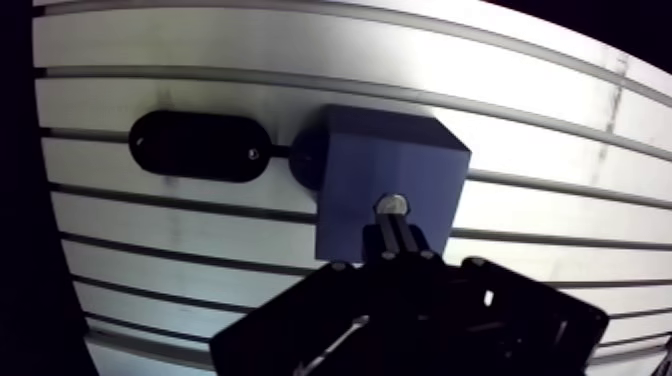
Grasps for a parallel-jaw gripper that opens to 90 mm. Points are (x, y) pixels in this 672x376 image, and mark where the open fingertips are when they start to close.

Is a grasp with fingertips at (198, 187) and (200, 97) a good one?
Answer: Yes

